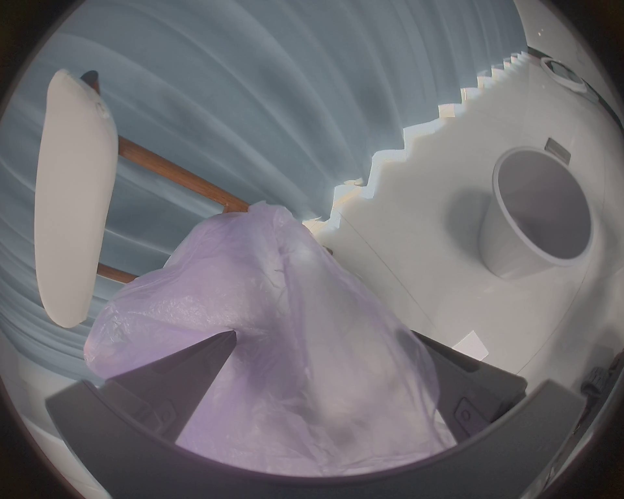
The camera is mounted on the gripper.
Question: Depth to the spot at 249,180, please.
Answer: ~44.7 cm

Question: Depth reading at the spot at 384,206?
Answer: ~53.8 cm

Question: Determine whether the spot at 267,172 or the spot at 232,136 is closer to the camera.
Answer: The spot at 232,136

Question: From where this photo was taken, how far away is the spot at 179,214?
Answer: ~41.0 cm

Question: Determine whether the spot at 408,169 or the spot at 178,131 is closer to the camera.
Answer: The spot at 178,131

